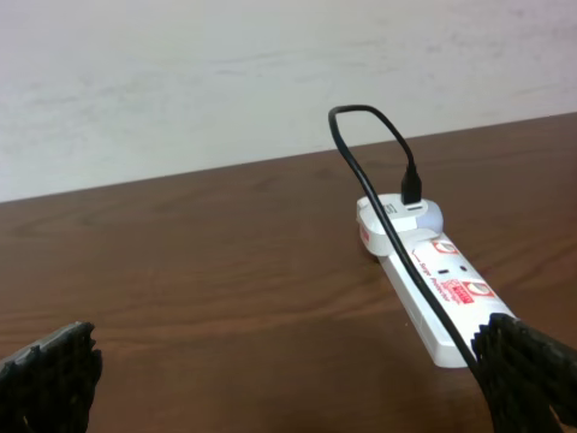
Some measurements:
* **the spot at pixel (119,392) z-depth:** 0.285 metres
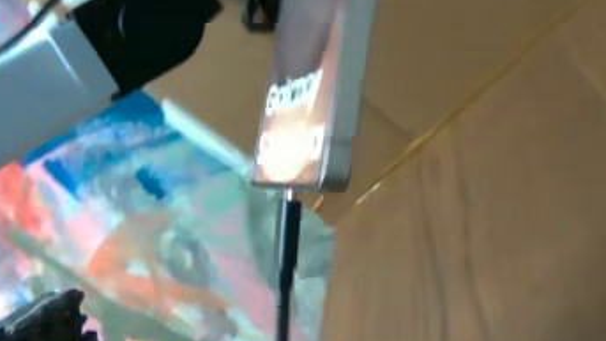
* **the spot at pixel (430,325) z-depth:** 0.570 metres
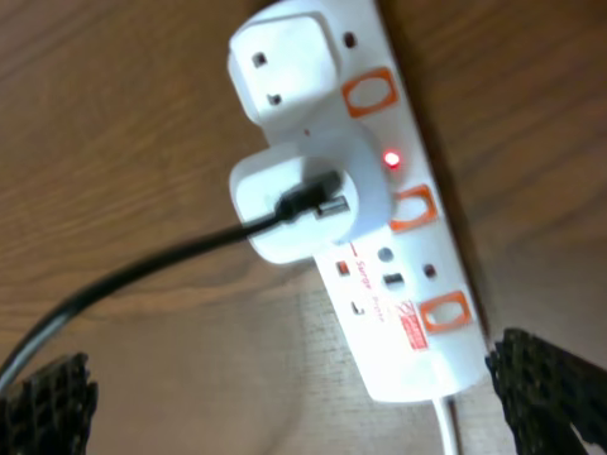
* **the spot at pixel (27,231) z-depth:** 0.320 metres
